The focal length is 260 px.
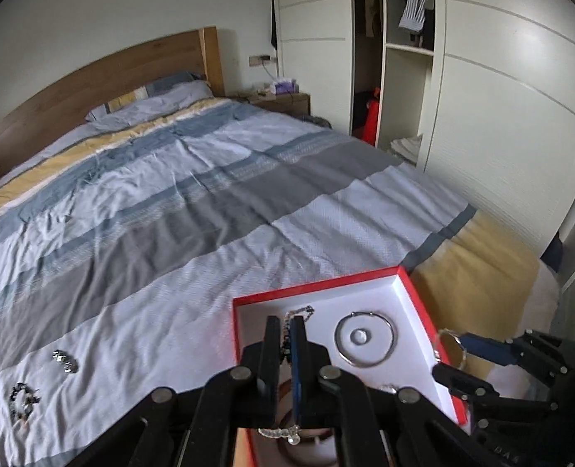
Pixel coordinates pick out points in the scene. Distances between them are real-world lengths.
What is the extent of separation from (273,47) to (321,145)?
5.174ft

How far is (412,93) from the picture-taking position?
129.8 centimetres

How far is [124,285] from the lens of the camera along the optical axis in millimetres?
323

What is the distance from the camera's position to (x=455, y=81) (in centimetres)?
76.4

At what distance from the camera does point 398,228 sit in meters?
0.370

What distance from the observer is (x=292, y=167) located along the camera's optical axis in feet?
1.756

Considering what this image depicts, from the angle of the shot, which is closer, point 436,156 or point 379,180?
point 379,180

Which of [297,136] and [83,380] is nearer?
[83,380]

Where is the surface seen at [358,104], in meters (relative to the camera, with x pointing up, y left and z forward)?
(0.805, -0.436, 1.392)

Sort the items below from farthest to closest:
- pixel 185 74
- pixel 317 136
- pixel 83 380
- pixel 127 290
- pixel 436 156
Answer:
pixel 185 74, pixel 436 156, pixel 317 136, pixel 127 290, pixel 83 380

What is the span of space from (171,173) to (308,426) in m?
0.630

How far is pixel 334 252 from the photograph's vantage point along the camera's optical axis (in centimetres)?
34.6

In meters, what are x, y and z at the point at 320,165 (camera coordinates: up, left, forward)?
(0.146, -0.071, 0.531)

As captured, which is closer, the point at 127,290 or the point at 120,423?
the point at 120,423

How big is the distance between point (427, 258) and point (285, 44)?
1.872 metres

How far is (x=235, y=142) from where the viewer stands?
0.690 metres

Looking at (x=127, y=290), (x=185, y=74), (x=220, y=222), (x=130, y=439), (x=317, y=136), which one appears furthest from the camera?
(x=185, y=74)

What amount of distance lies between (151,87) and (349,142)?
130.0 centimetres

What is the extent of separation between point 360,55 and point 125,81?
4.591ft

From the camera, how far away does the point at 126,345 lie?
0.828ft

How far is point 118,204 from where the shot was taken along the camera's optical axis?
1.644 ft

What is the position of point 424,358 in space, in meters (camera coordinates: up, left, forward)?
(-0.137, -0.156, 0.232)

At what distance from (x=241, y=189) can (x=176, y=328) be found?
0.292 meters
